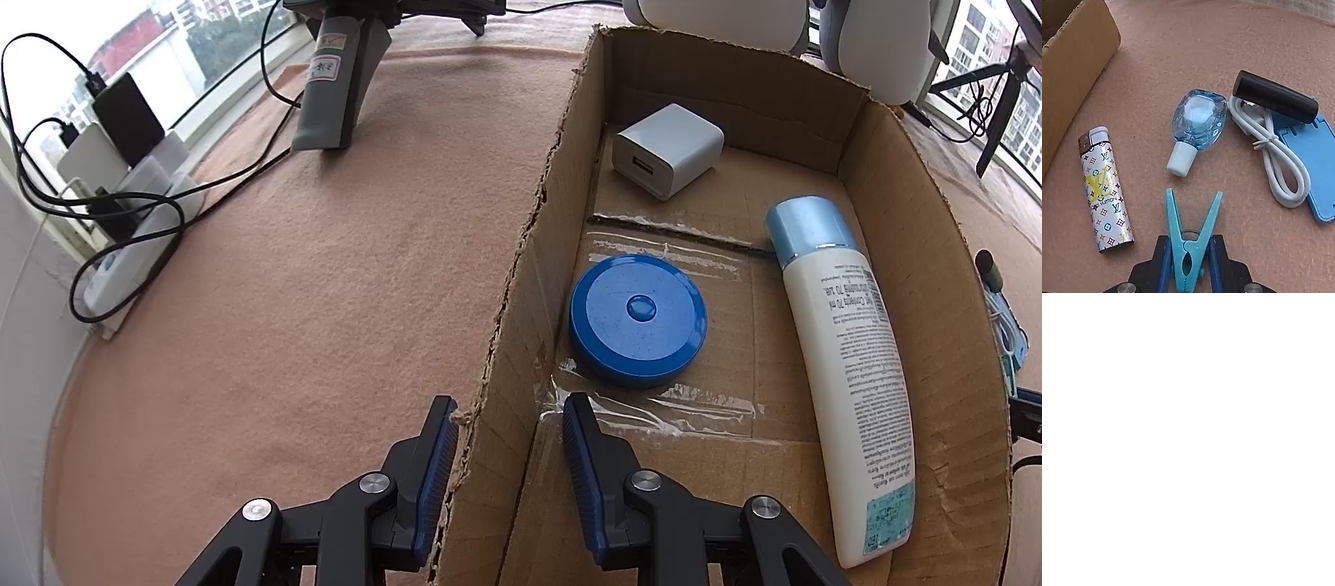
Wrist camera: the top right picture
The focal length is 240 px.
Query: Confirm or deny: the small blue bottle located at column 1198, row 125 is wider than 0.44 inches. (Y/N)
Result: Y.
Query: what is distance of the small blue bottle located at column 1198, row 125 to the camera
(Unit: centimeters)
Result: 13.8
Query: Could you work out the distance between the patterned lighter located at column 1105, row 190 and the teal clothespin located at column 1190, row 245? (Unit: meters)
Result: 0.061
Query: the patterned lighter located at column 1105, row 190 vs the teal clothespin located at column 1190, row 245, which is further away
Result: patterned lighter
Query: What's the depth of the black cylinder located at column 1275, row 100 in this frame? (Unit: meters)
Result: 0.127
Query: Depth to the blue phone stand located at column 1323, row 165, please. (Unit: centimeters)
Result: 12.9
